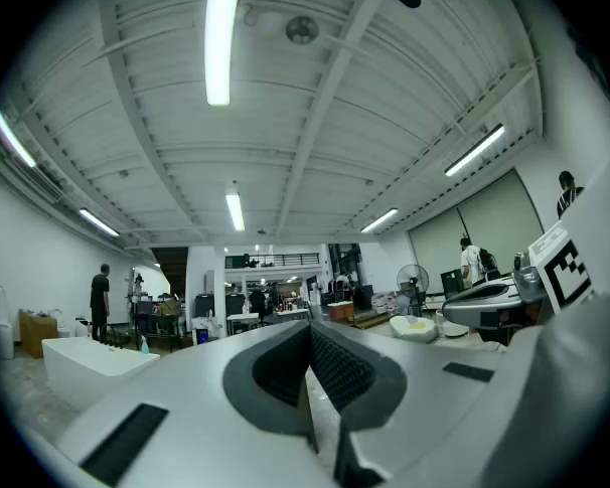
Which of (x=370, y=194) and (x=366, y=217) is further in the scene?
(x=366, y=217)

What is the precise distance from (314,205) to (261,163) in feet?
4.831

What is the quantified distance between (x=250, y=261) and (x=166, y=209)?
18.270ft

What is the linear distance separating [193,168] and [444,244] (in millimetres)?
5869

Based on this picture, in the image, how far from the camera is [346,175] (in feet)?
7.540

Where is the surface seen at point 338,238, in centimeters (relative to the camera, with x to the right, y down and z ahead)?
(110.7, -16.7, 492.2)

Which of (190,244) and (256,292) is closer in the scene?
(190,244)

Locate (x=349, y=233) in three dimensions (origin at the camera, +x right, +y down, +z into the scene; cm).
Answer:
(151.2, -34.4, 501.8)

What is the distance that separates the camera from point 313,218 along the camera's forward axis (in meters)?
3.665

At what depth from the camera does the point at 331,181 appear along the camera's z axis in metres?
2.419

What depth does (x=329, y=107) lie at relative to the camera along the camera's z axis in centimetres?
124.0

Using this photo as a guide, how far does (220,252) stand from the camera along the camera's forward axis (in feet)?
12.178

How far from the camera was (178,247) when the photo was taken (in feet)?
11.750

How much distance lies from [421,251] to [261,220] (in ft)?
15.658

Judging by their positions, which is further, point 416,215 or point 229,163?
point 416,215

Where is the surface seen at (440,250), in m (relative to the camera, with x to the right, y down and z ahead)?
(3.932, 0.163, 3.555)

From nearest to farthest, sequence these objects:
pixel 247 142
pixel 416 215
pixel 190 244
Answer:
pixel 247 142 → pixel 190 244 → pixel 416 215

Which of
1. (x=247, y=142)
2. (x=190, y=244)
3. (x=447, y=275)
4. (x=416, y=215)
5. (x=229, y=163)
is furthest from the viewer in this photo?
(x=416, y=215)

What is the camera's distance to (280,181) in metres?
2.300

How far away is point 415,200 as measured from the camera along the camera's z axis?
3.199 m

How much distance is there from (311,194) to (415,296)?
379.0cm

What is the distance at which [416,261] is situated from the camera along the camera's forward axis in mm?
4191

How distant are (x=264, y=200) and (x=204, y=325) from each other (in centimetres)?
288.6
